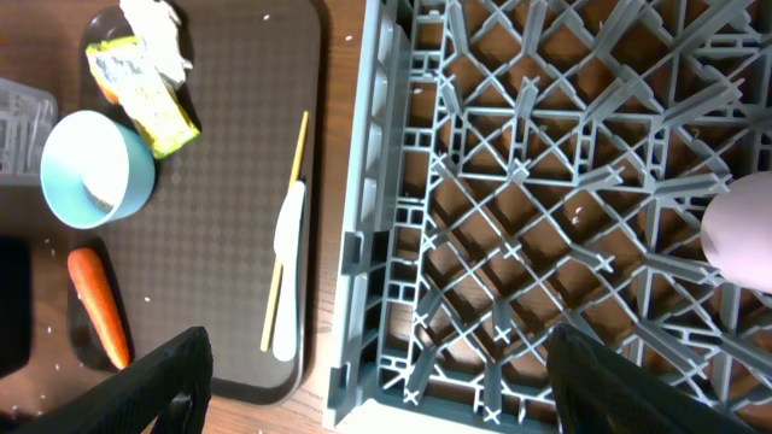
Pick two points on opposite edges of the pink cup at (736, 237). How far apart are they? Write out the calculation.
Real size: about 6.5 cm
Edges: (736, 180), (736, 283)
Apparent size = 283 - 180 = 103 px
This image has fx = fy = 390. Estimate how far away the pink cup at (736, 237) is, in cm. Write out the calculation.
Depth = focal length * real size / apparent size = 390 * 6.5 / 103 = 24.6 cm
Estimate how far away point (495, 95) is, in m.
0.326
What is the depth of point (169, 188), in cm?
42.4
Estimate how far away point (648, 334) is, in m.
0.284
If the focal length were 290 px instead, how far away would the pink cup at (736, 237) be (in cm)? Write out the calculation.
Depth = focal length * real size / apparent size = 290 * 6.5 / 103 = 18.3 cm
